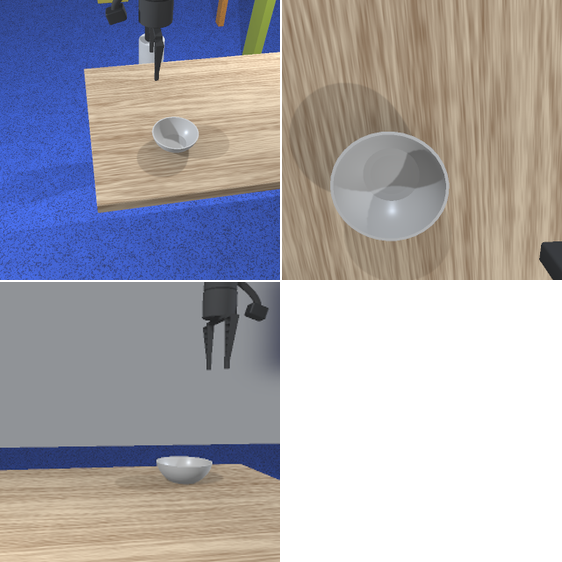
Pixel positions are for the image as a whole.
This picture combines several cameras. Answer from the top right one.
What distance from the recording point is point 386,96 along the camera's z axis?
13.11 inches

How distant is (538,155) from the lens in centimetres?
35.8

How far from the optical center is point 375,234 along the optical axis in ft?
1.085

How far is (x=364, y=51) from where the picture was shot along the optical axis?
1.051 feet

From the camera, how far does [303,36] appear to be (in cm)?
31.3

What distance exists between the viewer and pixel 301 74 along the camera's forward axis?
32.3cm

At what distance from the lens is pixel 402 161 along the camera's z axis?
13.72 inches

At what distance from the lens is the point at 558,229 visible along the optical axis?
0.384m

